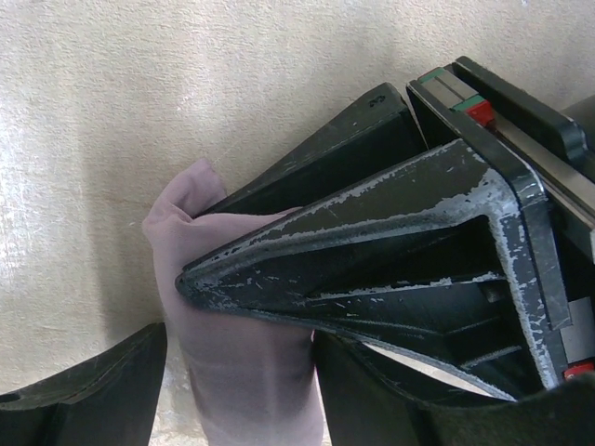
### What side-to-side motion aligns the claw with the pink cloth located at <247, 355>? I need it in cm.
0.4 centimeters right

